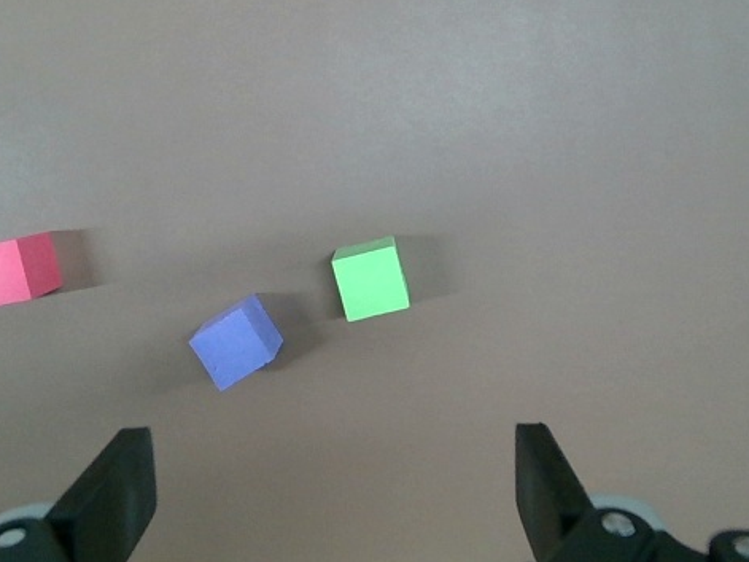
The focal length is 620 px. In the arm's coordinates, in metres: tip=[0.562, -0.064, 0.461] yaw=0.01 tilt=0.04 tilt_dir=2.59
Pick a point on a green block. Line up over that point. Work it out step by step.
Green block: pixel (368, 269)
Spot straight below the gripper: (379, 226)
Gap right in the picture ≈ -0.010 m
Gap up in the picture ≈ -0.033 m
Picture right, in the arm's axes = (cos(yaw), sin(yaw)) = (cos(0.01), sin(0.01)) = (1.000, 0.010)
Picture up, in the arm's axes = (-sin(yaw), cos(yaw)) = (-0.010, 1.000)
Move = gap right × picture right + gap up × picture up = -0.010 × (1.000, 0.010) + (-0.033) × (-0.010, 1.000) = (-0.010, -0.033) m
Goal = tip + move = (0.562, -0.064) + (-0.010, -0.033) = (0.552, -0.097) m
Distance to move = √((-0.010)² + (-0.033)²) = 0.034 m
Lined up already (within 0.02 m)? 0.034 ≥ 0.02, so no
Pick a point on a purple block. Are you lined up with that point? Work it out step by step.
Purple block: pixel (237, 343)
Spot straight below the gripper: (379, 226)
Gap right in the picture ≈ -0.134 m
Gap up in the picture ≈ -0.103 m
Picture right, in the arm's axes = (cos(yaw), sin(yaw)) = (cos(0.01), sin(0.01)) = (1.000, 0.010)
Picture up, in the arm's axes = (-sin(yaw), cos(yaw)) = (-0.010, 1.000)
Move = gap right × picture right + gap up × picture up = -0.134 × (1.000, 0.010) + (-0.103) × (-0.010, 1.000) = (-0.133, -0.104) m
Goal = tip + move = (0.562, -0.064) + (-0.133, -0.104) = (0.429, -0.168) m
Distance to move = √((-0.133)² + (-0.104)²) = 0.169 m
Lined up (within 0.02 m)? 0.169 ≥ 0.02, so no
